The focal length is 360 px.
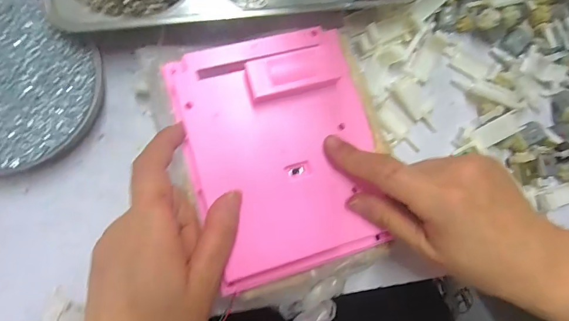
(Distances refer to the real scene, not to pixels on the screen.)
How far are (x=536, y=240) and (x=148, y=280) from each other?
21.3 cm

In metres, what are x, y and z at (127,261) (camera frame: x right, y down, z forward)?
(-0.081, 0.052, 0.187)

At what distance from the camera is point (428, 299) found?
395 mm

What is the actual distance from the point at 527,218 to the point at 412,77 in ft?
0.508

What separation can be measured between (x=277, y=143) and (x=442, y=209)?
0.358ft

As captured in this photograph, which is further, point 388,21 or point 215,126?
point 388,21

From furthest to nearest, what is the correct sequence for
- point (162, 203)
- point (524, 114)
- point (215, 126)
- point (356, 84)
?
point (524, 114)
point (356, 84)
point (215, 126)
point (162, 203)

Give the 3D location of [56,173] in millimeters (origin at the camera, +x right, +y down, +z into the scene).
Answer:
(-173, 10, 275)

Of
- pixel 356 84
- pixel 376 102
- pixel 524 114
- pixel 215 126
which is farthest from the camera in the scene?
pixel 524 114

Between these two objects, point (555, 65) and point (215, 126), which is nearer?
point (215, 126)

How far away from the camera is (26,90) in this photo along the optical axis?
0.856 ft

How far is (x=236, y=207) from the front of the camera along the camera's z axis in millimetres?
227

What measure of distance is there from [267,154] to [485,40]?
0.814ft

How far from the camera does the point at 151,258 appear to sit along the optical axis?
7.20 inches

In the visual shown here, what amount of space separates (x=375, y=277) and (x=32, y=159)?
0.276 m

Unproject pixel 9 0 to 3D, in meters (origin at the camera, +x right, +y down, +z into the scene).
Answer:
(-0.197, -0.114, 0.260)

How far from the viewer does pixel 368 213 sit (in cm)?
23.6

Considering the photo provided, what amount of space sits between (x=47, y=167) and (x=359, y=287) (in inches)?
10.31

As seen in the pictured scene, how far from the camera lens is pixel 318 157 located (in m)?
0.248

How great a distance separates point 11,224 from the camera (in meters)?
0.264

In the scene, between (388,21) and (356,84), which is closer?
(356,84)

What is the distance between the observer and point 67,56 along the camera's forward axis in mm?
265

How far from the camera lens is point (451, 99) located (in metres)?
0.330
